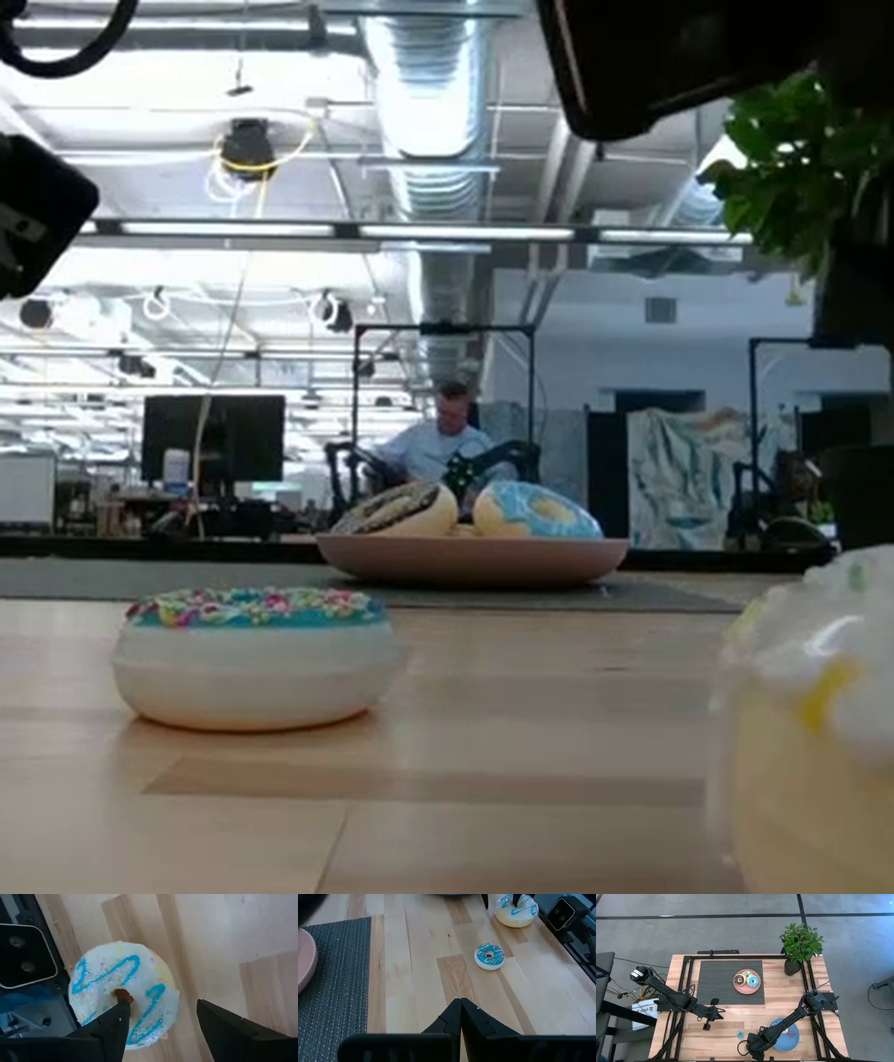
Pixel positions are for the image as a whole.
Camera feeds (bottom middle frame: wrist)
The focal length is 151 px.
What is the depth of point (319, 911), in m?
0.330
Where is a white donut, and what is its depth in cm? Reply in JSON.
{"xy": [516, 913], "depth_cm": 27.7}
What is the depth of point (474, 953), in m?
0.254
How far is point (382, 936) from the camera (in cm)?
28.9
